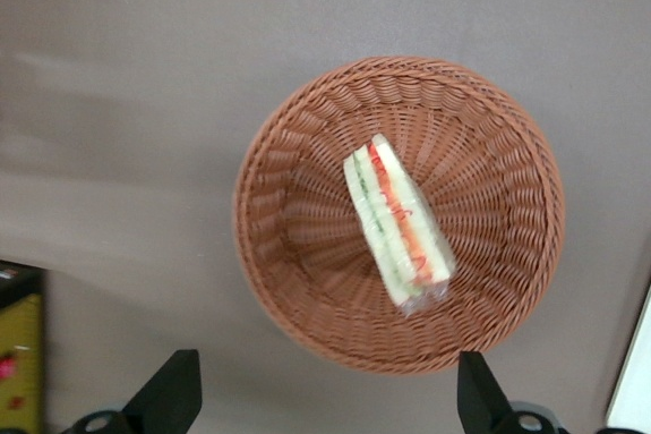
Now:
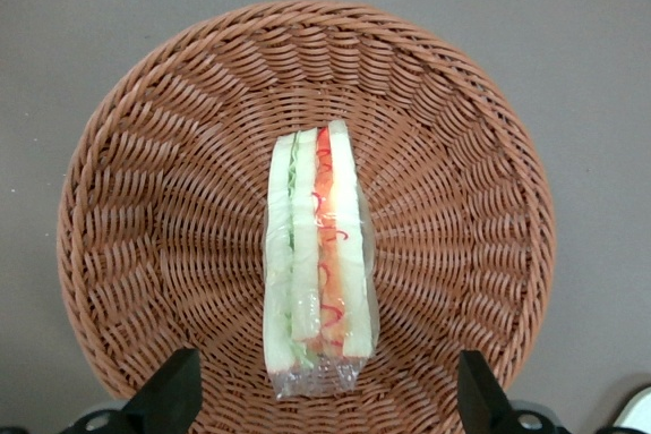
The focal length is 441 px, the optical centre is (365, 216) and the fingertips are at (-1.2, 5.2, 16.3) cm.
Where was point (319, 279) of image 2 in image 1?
[404, 244]
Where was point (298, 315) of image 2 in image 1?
[401, 269]
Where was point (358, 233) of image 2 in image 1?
[417, 208]
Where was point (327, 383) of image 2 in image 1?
[430, 301]
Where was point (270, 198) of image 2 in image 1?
[355, 205]
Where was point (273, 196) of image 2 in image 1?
[357, 203]
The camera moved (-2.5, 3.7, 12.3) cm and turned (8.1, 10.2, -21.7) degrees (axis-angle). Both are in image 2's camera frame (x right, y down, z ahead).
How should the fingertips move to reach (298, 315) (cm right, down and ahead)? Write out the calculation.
Match in image 1: (401, 269)
Lens distortion: small
Corrected for the turn = (401, 269) rotated by (-8.1, -10.2, 21.7) degrees = (289, 328)
Parallax in y = 328 - 315 = 13 px
Pixels from centre = 328 - 216 = 112 px
Depth = (focal length * move down - pixels from centre * move ahead) / parallax = (441 * 3.7 - 112 * 12.3) / 13 = (1631.7 - 1377.6) / 13 = 254.1 / 13 = 19.5 cm
Right of the camera = (x - centre x) * depth / focal length = (298 - 365) * 19.5 / 441 = -3.0 cm
Down from the camera = (y - centre y) * depth / focal length = (315 - 216) * 19.5 / 441 = 4.4 cm
Offset = (right, down, depth) - fingertips = (-3.0, 4.4, 19.5) - (-1.2, 5.2, 16.3) = (-1.8, -0.8, 3.2) cm
Would closing now pinch that exact spot? no
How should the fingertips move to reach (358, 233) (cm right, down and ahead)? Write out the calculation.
Match in image 1: (417, 208)
Lens distortion: small
Corrected for the turn = (417, 208) rotated by (-8.1, -10.2, 21.7) degrees = (328, 274)
Parallax in y = 274 - 233 = 41 px
Pixels from centre = 274 - 216 = 58 px
Depth = (focal length * move down - pixels from centre * move ahead) / parallax = (441 * 3.7 - 58 * 12.3) / 41 = (1631.7 - 713.4) / 41 = 918.3 / 41 = 22.4 cm
Right of the camera = (x - centre x) * depth / focal length = (358 - 365) * 22.4 / 441 = -0.4 cm
Down from the camera = (y - centre y) * depth / focal length = (233 - 216) * 22.4 / 441 = 0.9 cm
Offset = (right, down, depth) - fingertips = (-0.4, 0.9, 22.4) - (-1.2, 5.2, 16.3) = (0.8, -4.3, 6.1) cm
Would closing now pinch that exact spot? no
